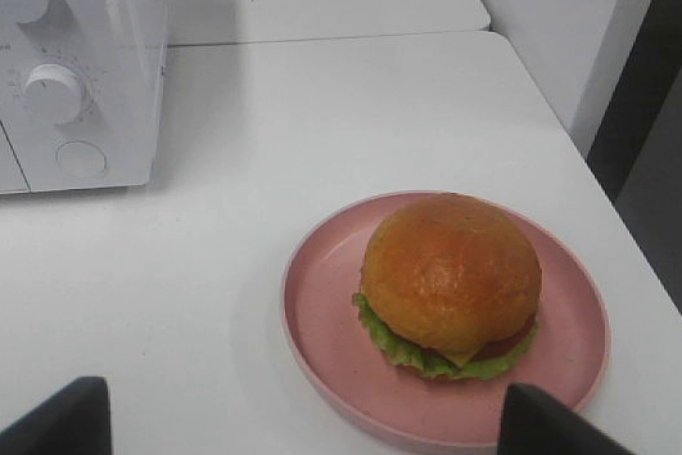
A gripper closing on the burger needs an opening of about four inches.
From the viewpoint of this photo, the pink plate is sixteen inches away.
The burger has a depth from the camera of thirteen inches.
